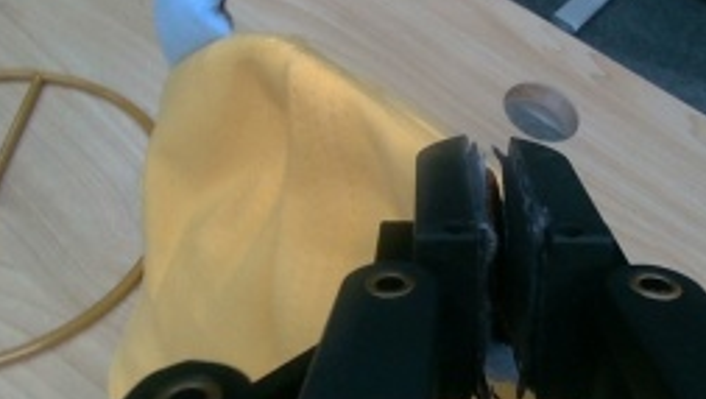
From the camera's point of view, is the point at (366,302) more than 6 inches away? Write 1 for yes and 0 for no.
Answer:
0
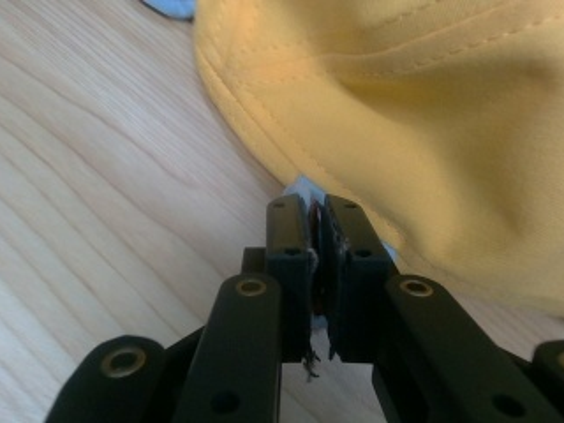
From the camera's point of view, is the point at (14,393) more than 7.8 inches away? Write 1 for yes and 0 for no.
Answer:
0
